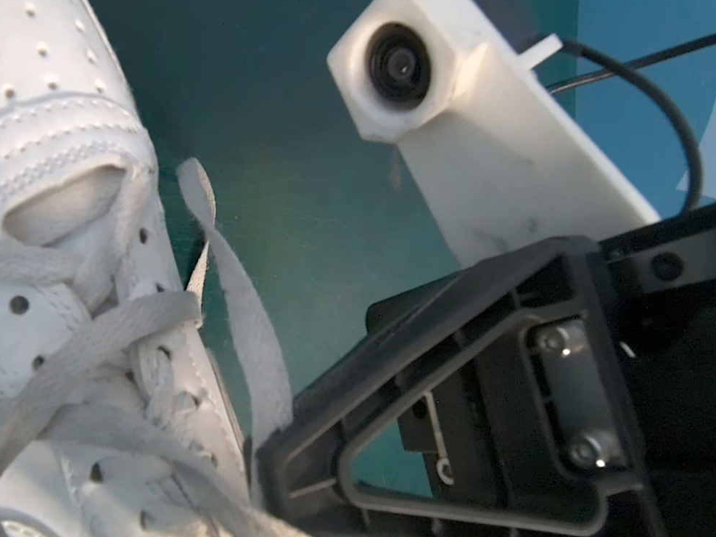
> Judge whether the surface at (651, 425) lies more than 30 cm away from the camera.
no
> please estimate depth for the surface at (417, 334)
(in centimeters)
About 10.3 cm.
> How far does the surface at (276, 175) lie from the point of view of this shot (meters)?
0.233 m, roughly.
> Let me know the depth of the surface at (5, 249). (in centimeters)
Its depth is about 8.4 cm.
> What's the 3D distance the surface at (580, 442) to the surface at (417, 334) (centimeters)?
I get 4.0 cm.
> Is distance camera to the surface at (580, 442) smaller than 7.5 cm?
no
